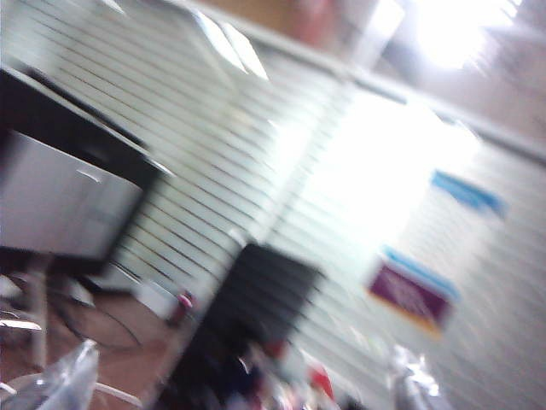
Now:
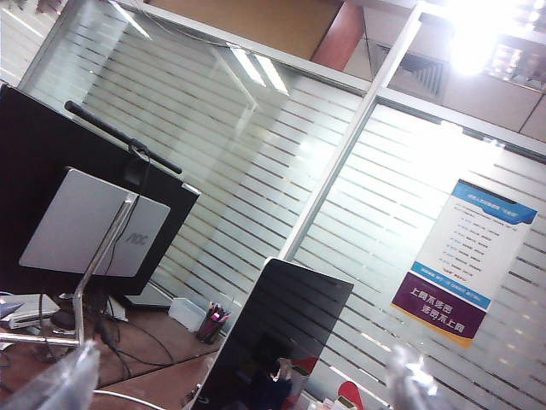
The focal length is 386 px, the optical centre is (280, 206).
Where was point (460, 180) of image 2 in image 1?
[436, 170]
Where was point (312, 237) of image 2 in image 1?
[286, 221]
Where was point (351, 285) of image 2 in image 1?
[324, 271]
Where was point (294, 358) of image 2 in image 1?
[263, 342]
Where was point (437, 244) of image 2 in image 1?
[411, 232]
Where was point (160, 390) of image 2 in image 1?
[126, 376]
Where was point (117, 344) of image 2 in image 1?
[81, 329]
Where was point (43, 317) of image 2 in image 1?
[2, 299]
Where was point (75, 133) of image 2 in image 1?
[33, 101]
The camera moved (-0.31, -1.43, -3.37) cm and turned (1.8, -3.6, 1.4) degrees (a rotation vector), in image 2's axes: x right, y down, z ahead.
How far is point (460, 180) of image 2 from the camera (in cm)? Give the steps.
Match in image 1: (436, 170)
Lens distortion: small
Without the rotation = (436, 170) rotated by (-1.8, 3.6, -1.4) degrees = (464, 177)
Parallax in x = 464 - 460 = 4 px, too small to triangulate
Estimated depth ≈ 154.5 cm
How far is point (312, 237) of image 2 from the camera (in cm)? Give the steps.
Match in image 1: (286, 221)
Lens distortion: small
Without the rotation = (286, 221) rotated by (-1.8, 3.6, -1.4) degrees = (311, 233)
Parallax in y = 233 - 237 = -4 px, too small to triangulate
Estimated depth ≈ 170.0 cm
